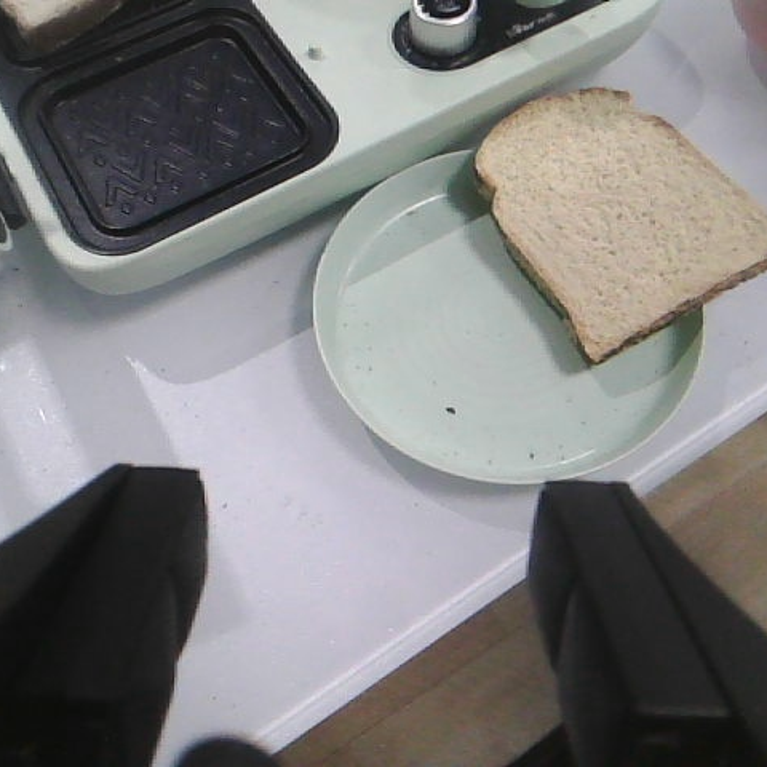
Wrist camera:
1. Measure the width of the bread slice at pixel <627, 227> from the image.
~10.8cm
